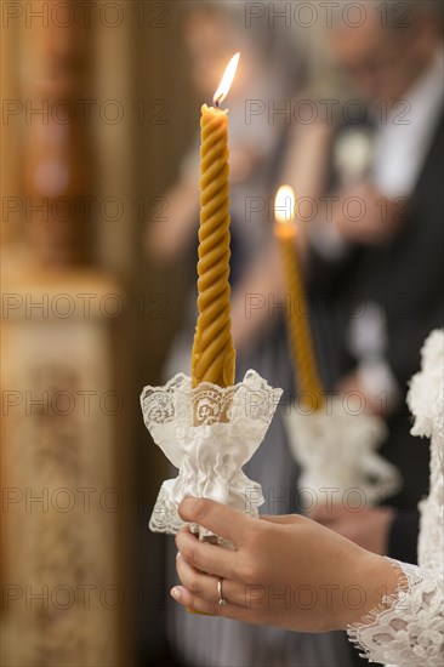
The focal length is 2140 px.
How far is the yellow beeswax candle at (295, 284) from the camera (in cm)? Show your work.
Edge pixels: (280, 186), (312, 410)
True size ~ 17.3 cm
Size in the image = sqrt((312 - 280)**2 + (410 - 186)**2) = 226 px
Distance = focal length * true size / size in the image = 2140 * 17.3 / 226 = 163.8 cm
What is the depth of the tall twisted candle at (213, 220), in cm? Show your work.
Edge pixels: (227, 63), (221, 388)
True size ~ 19.4 cm
Size in the image = sqrt((227 - 221)**2 + (388 - 63)**2) = 325 px
Distance = focal length * true size / size in the image = 2140 * 19.4 / 325 = 127.7 cm
